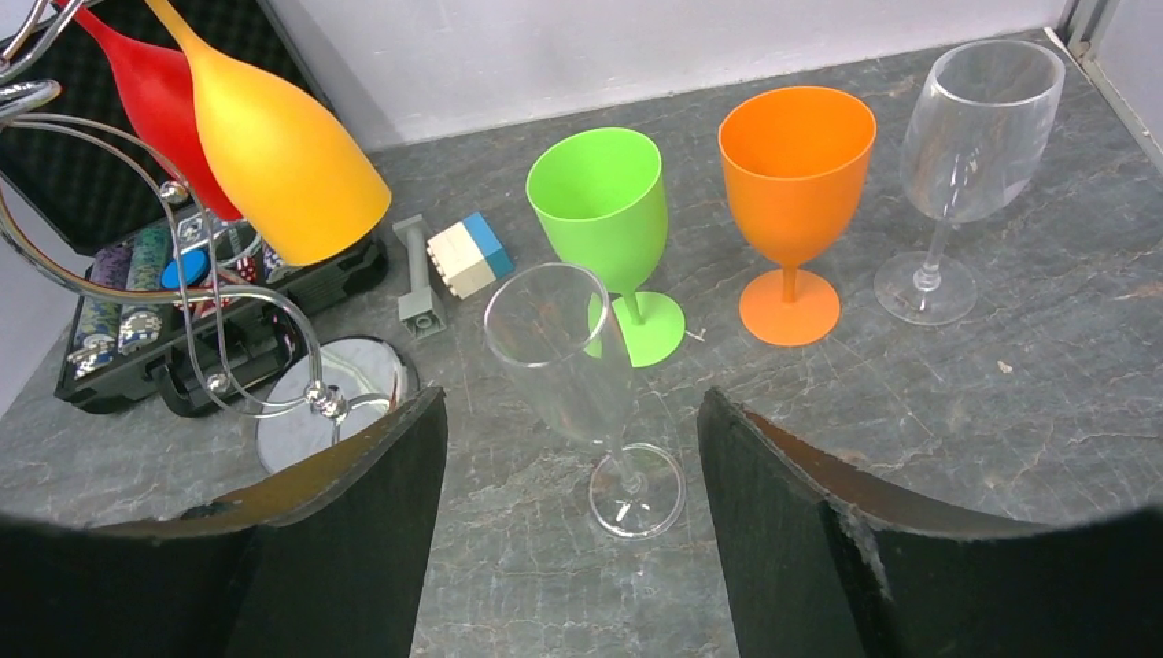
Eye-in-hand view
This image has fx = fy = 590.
Tell me the distance from the camera to the green goblet at (595, 191). In millimeters, please. Format: JSON
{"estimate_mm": 400}

What's the minimum gripper opening that fits around the blue-and-white block? In millimeters, please. Format: JSON
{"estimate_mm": 61}

Need the closer of the blue-and-white block and the orange goblet at (797, 136) to the camera. Format: JSON
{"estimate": "orange goblet"}

What's the length of the vector from the orange goblet at (797, 136) to the blue-and-white block at (466, 252)? In millimeters, please. Format: JSON
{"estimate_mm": 303}

